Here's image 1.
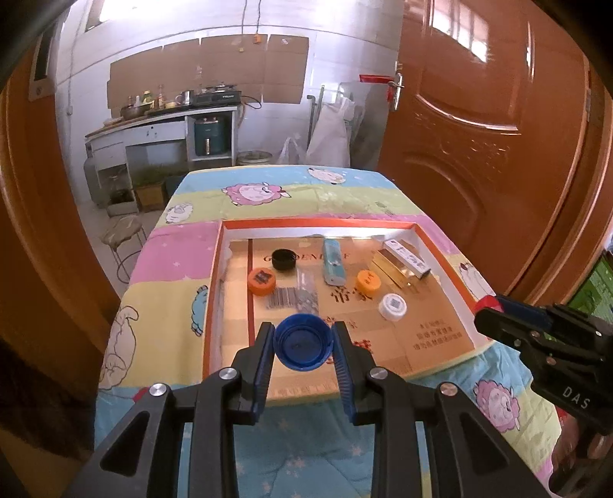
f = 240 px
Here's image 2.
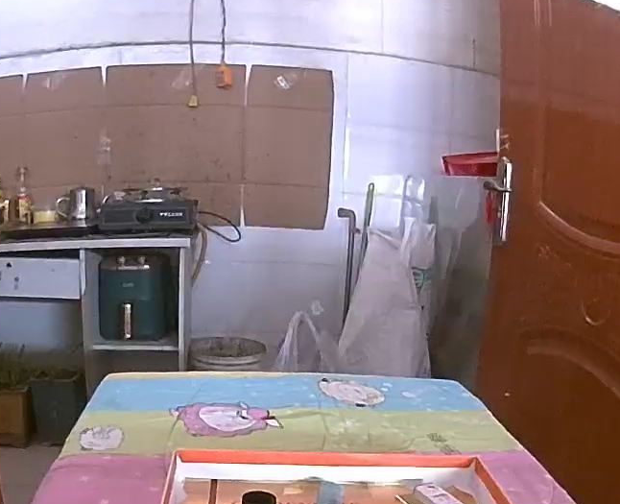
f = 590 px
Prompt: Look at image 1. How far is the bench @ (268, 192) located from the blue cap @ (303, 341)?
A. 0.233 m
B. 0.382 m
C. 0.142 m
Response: B. 0.382 m

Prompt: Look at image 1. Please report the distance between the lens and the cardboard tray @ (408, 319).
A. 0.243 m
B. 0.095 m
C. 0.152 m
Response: A. 0.243 m

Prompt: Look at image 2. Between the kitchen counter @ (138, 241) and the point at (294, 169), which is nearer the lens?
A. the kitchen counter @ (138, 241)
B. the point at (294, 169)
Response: A. the kitchen counter @ (138, 241)

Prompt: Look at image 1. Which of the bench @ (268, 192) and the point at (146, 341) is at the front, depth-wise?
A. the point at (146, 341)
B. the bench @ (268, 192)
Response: A. the point at (146, 341)

